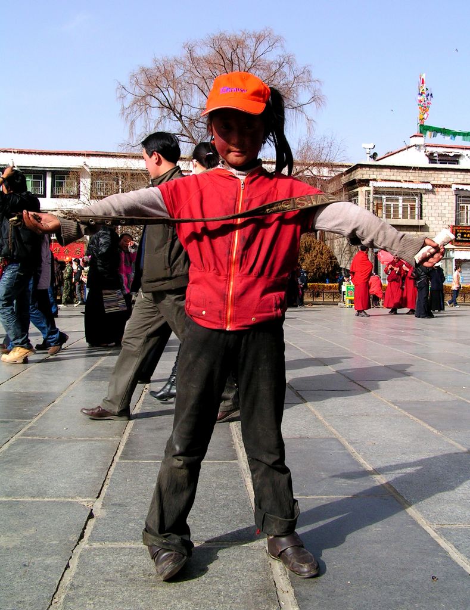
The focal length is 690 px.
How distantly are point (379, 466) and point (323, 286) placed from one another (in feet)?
95.4

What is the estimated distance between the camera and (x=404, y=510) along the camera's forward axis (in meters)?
2.93

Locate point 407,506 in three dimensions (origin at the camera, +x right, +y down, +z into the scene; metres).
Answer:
(0.75, 0.88, 2.98)

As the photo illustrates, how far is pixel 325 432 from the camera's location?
4336 mm

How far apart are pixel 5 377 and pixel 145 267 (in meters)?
2.65

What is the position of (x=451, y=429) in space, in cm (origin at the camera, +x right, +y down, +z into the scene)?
(140, 80, 443)

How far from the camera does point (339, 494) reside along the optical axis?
316cm

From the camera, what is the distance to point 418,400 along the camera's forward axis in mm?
5477

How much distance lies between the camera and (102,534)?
2633 mm

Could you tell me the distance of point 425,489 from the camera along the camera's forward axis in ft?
10.5

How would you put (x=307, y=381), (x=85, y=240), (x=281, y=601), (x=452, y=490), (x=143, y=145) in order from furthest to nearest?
(x=85, y=240)
(x=307, y=381)
(x=143, y=145)
(x=452, y=490)
(x=281, y=601)

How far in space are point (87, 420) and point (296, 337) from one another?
21.5 ft

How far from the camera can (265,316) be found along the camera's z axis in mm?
2322

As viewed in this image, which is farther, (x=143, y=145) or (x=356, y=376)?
(x=356, y=376)

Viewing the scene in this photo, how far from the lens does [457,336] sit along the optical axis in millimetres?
11539

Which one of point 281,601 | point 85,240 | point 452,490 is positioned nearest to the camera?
point 281,601

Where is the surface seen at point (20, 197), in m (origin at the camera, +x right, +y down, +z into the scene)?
(-2.05, -1.03, 6.57)

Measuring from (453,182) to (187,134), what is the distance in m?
20.1

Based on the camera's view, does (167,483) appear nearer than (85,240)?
Yes

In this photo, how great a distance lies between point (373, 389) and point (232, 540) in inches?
141

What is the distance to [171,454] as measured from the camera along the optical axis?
94.5 inches

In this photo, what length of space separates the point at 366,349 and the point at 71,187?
116 ft

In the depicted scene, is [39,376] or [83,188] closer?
[39,376]
